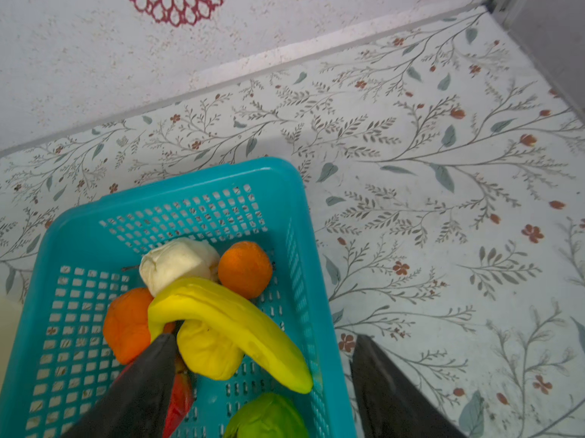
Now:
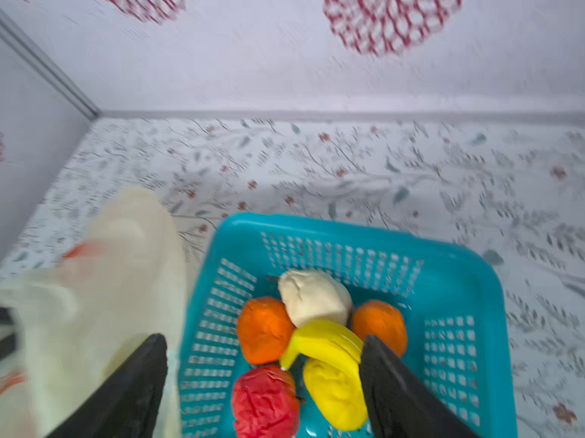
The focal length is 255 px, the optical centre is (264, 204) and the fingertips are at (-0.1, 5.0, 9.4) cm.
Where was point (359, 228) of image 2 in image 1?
[187, 177]
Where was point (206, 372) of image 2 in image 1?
[72, 397]
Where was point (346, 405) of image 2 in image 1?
[213, 351]
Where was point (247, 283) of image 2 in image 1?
[114, 285]
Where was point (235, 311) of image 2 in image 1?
[98, 319]
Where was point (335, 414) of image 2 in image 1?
[204, 364]
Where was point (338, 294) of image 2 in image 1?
[193, 250]
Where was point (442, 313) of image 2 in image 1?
[286, 227]
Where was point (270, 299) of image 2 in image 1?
[134, 289]
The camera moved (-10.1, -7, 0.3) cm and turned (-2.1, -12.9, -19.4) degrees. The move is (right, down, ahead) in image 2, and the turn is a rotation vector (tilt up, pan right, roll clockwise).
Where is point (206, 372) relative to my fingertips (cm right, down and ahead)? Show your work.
Same point in image 1: (72, 397)
Lens distortion: small
Corrected for the turn = (72, 397) rotated by (2.1, 12.9, 19.4) degrees = (111, 304)
Shift in x = 111 − 206 = -95 px
Pixels from centre = 111 − 264 = -153 px
Depth = (focal length × move right − pixels from centre × move ahead) / shift = (255 × (-10.1) − (-153) × 0.3) / (-95) = (-2575.5 − (-45.9)) / (-95) = -2529.6 / (-95) = 26.6 cm
Right of the camera ≈ -6.0 cm
Down from the camera ≈ 16.5 cm
From the fingertips = (right, down, depth) − fingertips = (-6.0, 16.5, 26.6) − (-0.1, 5.0, 9.4) = (-5.9, 11.5, 17.2) cm
Is that point where the fingertips would close? no
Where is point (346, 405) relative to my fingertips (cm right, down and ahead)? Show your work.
Same point in image 1: (213, 351)
Lens distortion: small
Corrected for the turn = (213, 351) rotated by (2.1, 12.9, 19.4) degrees = (229, 319)
Shift in x = 229 − 346 = -117 px
Pixels from centre = 229 − 264 = -35 px
Depth = (focal length × move right − pixels from centre × move ahead) / shift = (255 × (-10.1) − (-35) × 0.3) / (-117) = (-2575.5 − (-10.5)) / (-117) = -2565 / (-117) = 21.9 cm
Right of the camera ≈ 7.1 cm
Down from the camera ≈ 16.3 cm
From the fingertips = (right, down, depth) − fingertips = (7.1, 16.3, 21.9) − (-0.1, 5.0, 9.4) = (7.2, 11.3, 12.5) cm
Is that point where the fingertips would close? no
